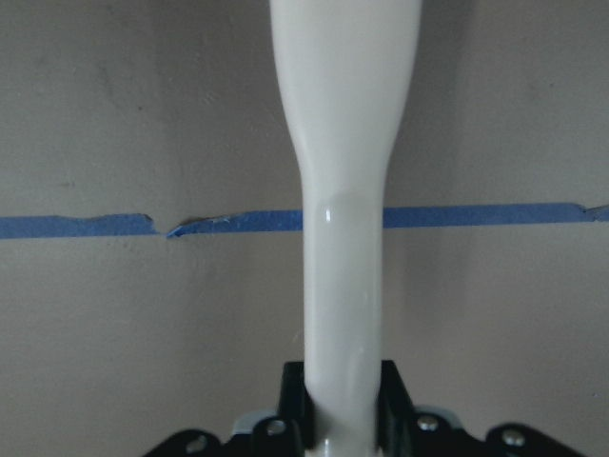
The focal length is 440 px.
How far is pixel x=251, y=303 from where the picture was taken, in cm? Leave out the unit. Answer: 20.9
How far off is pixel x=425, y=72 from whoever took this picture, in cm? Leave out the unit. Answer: 16.8
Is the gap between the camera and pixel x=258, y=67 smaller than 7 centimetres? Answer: no
